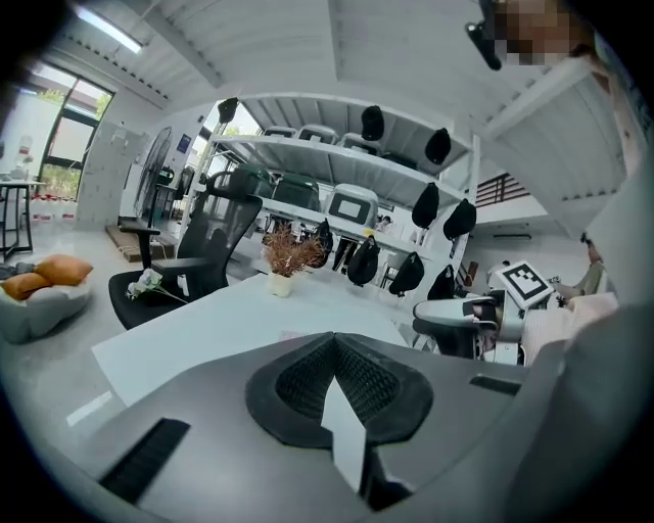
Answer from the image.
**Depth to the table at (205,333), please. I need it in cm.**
It's about 25.0 cm away.

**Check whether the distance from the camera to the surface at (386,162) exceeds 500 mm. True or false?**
True

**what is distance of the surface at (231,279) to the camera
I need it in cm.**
147.2 cm.

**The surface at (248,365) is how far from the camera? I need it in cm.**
6.4 cm from the camera.

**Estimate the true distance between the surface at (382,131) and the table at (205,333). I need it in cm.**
118.5 cm

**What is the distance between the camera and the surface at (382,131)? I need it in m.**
It's roughly 0.734 m from the lens.

